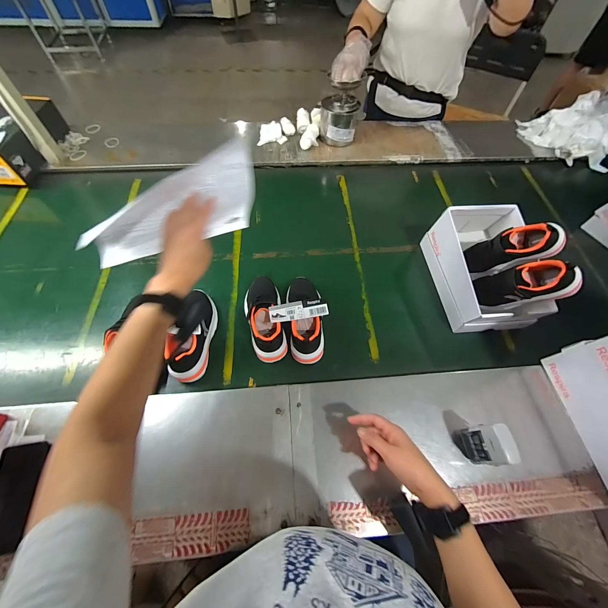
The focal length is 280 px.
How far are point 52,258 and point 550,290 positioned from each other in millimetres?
1222

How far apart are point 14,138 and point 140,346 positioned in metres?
0.93

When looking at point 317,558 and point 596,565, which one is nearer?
point 317,558

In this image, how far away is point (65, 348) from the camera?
641 millimetres

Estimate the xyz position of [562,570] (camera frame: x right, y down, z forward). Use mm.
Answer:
(830, 858, 894)

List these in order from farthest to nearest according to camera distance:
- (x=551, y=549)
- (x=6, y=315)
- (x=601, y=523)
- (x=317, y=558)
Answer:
(x=601, y=523) → (x=551, y=549) → (x=6, y=315) → (x=317, y=558)

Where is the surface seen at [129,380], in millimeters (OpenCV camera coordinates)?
(-210, 93, 336)

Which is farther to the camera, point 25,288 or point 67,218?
point 67,218

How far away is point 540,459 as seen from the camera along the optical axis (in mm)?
673

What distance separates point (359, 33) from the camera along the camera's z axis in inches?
35.61

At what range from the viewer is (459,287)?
0.68 metres

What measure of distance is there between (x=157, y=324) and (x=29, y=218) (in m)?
1.01

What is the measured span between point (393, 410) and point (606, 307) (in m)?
0.74

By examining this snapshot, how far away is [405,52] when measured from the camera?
0.91 metres

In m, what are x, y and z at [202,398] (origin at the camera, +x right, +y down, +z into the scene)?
(-0.209, 0.194, 0.574)

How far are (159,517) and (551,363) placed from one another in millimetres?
844

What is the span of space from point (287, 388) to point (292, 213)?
53.5 centimetres

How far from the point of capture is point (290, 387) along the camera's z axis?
59.4 centimetres

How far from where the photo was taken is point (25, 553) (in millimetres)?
210

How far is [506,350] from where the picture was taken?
68.7 centimetres

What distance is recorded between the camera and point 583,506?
516mm

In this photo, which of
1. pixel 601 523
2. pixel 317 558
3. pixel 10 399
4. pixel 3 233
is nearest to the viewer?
pixel 317 558

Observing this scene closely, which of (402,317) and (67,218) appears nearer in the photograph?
(402,317)
